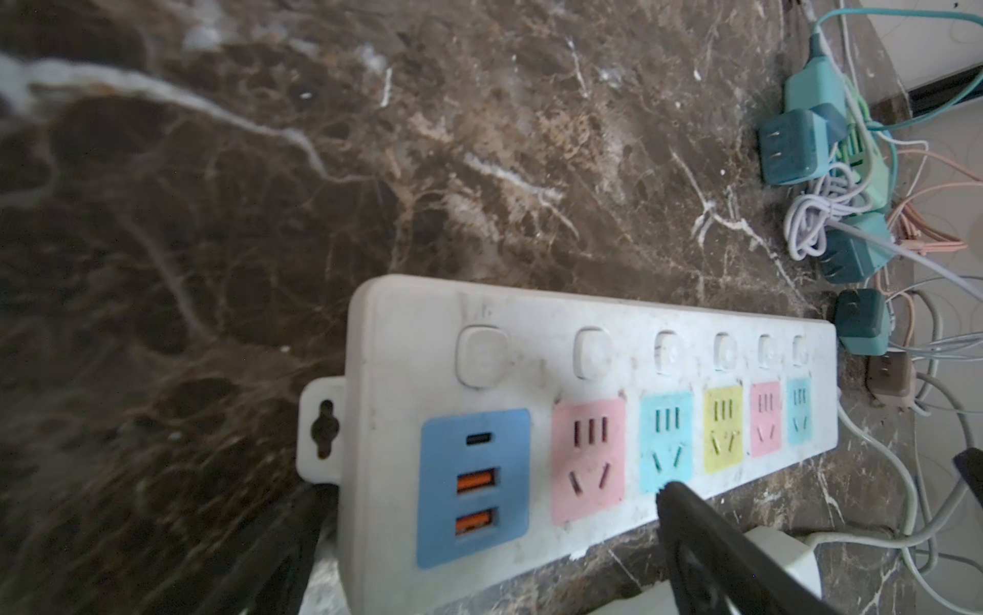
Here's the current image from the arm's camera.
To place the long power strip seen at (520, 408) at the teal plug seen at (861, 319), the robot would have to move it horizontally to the right in the image.
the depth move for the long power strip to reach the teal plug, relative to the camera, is farther
